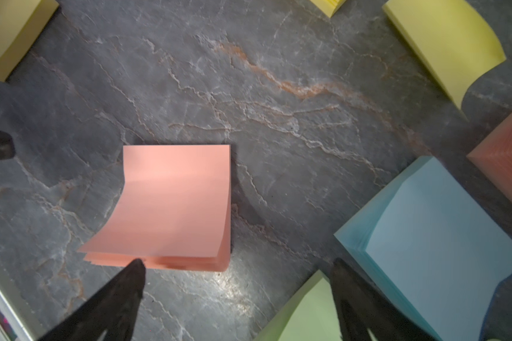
| the curled top page at (453,40) lateral offset from the jaws | Right 14 cm. |
| approach-axis distance from fingertips to the curled top page at (453,40) | 9 cm. |
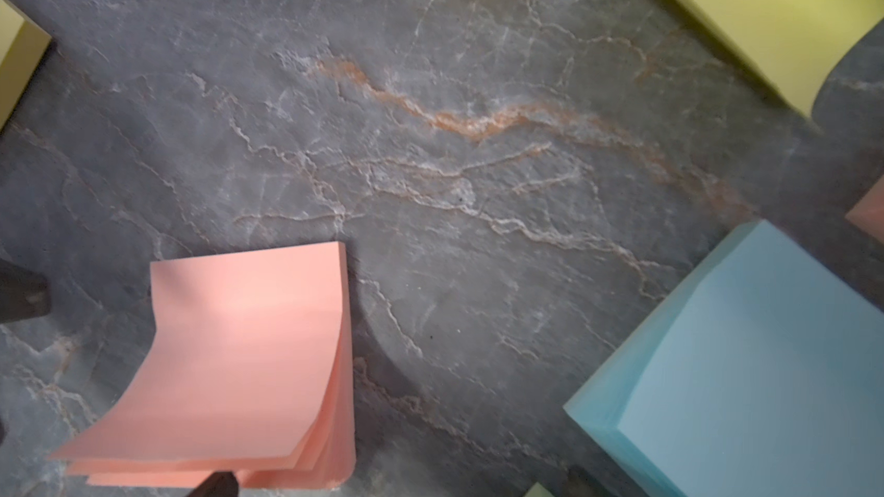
| the top yellow page at (790,29) lateral offset from the jaws | Right 12 cm. |
| approach-axis distance from fingertips to the top yellow page at (790,29) | 7 cm. |
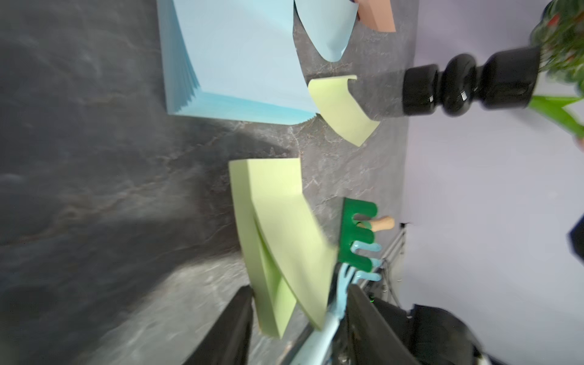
| the black vase at (499,84) lateral offset from the jaws | Right 33 cm. |
| approach-axis distance from fingertips to the black vase at (499,84) | 29 cm. |
